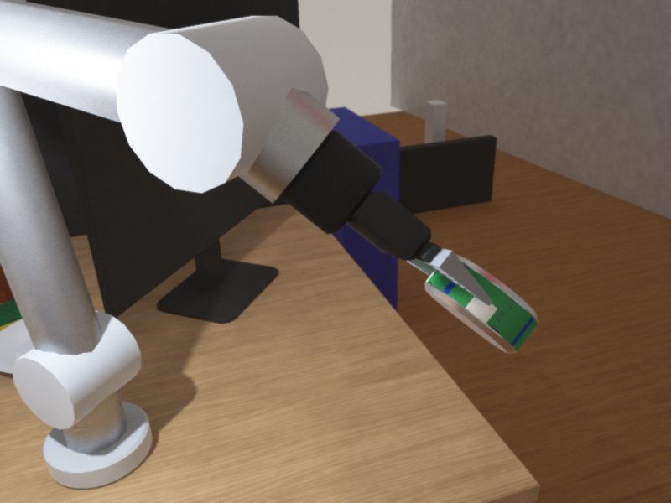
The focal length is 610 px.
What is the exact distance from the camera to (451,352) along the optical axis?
2.37 metres

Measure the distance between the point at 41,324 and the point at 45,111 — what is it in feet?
2.68

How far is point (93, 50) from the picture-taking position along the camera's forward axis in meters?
0.45

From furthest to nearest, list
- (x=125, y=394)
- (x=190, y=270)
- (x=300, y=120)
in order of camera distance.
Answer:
(x=190, y=270) → (x=125, y=394) → (x=300, y=120)

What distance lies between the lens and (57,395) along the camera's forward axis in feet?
2.31

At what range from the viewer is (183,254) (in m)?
1.07

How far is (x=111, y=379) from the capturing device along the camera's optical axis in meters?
0.75

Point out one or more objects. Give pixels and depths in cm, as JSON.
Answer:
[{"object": "can", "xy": [491, 319], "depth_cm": 42.1}]

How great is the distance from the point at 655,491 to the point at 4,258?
1808mm

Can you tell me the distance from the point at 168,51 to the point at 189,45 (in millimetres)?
17

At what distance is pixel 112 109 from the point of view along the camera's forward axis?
0.45 meters

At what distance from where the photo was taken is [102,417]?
763 millimetres

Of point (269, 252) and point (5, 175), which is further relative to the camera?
point (269, 252)

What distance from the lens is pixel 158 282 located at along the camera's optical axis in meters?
1.01

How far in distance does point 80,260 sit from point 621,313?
2.19 meters

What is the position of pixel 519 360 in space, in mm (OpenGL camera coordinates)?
(703, -418, -2311)

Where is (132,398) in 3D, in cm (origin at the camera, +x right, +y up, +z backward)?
(-30.9, -22.4, -92.3)

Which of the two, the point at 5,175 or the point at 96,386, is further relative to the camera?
the point at 96,386
